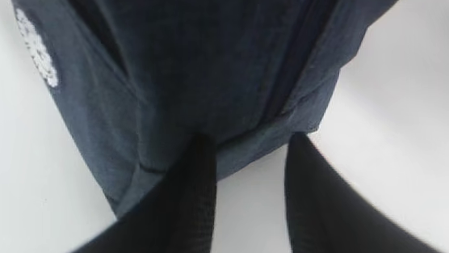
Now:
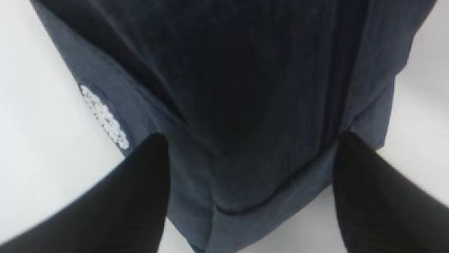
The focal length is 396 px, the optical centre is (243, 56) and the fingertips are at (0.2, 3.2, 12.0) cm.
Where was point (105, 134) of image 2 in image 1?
[33, 68]
